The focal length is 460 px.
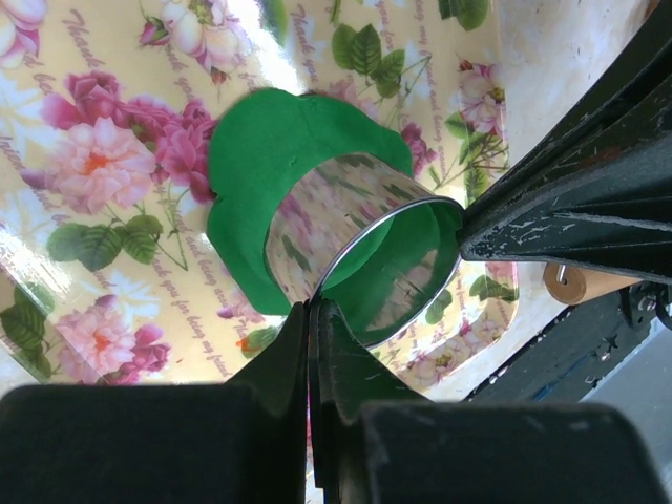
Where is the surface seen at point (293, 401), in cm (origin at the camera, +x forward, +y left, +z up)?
(7.3, 0.7, -2.4)

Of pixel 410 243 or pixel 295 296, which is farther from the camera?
pixel 410 243

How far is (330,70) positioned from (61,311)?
0.132 metres

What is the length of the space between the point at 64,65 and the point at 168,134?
3.5 cm

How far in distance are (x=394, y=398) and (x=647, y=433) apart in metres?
0.605

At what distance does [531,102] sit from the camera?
23.3 cm

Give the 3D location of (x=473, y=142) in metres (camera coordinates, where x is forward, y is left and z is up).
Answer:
(0.220, -0.065, 0.053)

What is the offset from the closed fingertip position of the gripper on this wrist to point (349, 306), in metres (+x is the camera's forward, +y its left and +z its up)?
(0.033, -0.011, -0.002)

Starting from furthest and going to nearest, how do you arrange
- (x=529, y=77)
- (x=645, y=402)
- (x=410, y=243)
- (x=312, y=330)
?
(x=645, y=402) > (x=529, y=77) > (x=410, y=243) > (x=312, y=330)

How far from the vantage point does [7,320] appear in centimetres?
14.2

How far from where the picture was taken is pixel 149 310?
17.4cm

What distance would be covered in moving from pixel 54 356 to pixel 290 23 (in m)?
0.144

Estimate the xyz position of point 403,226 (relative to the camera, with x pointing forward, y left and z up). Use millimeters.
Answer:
(183, -27, 10)

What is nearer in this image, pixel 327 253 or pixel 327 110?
pixel 327 253

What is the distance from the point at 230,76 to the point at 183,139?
0.088 ft

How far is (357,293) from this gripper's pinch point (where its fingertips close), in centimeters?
4.0

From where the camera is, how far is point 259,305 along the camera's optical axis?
0.642 feet

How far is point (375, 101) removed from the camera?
0.184 m

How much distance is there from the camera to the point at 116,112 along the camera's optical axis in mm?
140

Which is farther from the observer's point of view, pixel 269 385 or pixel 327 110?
pixel 327 110

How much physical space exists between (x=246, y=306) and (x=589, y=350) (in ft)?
1.015

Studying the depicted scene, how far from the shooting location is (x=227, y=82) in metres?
0.153

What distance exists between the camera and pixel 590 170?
4.86 inches

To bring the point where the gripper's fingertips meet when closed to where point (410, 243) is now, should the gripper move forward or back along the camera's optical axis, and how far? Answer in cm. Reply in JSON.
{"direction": "forward", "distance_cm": 3.4}

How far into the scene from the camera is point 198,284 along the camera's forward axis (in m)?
0.179

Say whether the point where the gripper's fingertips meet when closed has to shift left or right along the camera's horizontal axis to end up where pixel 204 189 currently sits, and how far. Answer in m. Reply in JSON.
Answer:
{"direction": "left", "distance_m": 0.042}

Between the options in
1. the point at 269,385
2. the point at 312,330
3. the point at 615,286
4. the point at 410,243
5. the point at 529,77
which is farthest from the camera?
the point at 615,286
